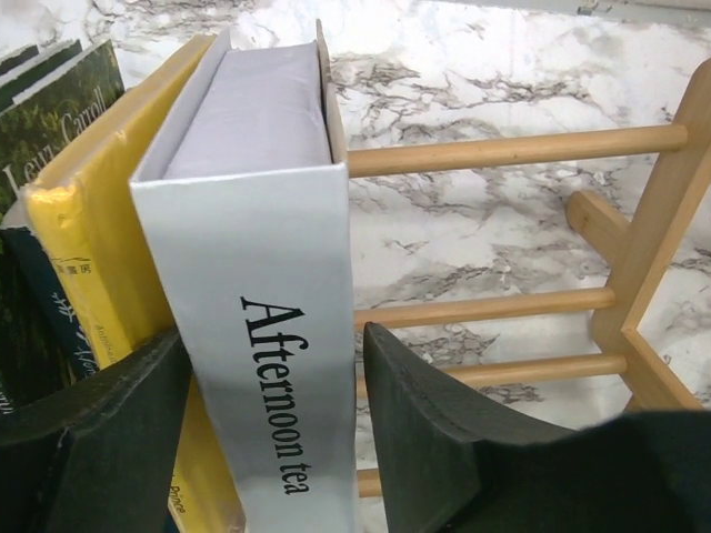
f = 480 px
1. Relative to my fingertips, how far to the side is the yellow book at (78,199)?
left: 40mm
